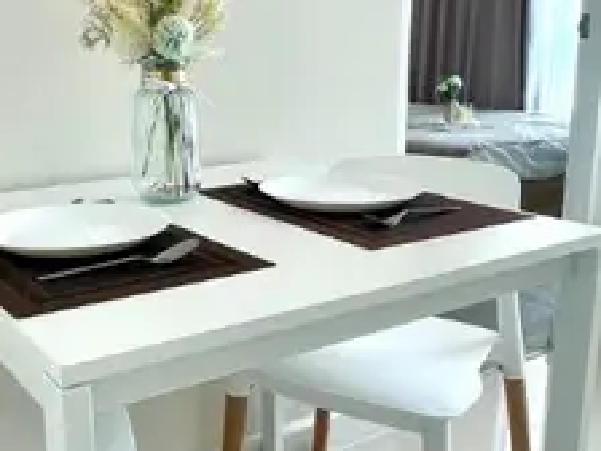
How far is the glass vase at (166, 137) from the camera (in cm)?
140.9
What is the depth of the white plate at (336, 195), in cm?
137.7
